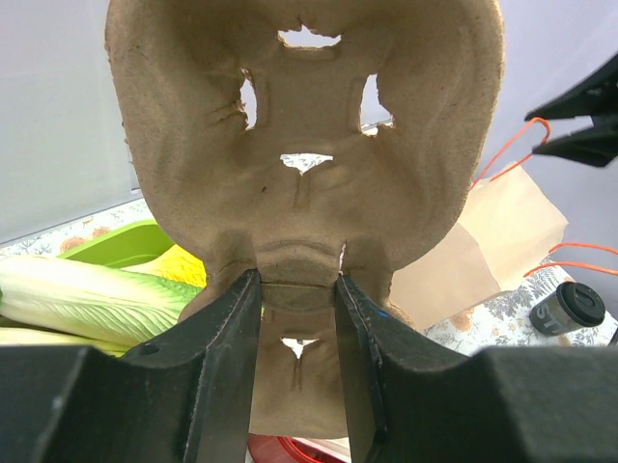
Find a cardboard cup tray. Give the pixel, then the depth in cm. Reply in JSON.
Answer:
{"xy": [309, 145], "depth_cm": 15.0}

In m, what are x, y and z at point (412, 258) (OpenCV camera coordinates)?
(0.039, 0.008, 0.133)

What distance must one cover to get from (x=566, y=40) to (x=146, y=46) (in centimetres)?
95.2

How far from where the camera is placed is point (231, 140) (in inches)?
5.55

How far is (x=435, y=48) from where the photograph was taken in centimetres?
10.4

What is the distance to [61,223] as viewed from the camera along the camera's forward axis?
0.582 meters

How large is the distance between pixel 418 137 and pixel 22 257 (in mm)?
426

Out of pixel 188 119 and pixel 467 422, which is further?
pixel 188 119

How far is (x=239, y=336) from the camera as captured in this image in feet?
0.323

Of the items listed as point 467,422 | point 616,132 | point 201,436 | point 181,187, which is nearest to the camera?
point 467,422

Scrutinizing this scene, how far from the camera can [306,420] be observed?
16.4 cm

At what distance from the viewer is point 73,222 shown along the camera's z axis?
22.95 inches

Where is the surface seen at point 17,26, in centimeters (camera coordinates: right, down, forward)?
(-27.3, -20.1, 36.1)

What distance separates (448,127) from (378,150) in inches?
1.43

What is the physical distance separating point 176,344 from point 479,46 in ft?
0.329

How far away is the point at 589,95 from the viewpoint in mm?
433

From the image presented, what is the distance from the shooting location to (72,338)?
0.386 m

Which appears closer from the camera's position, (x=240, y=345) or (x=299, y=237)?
(x=240, y=345)
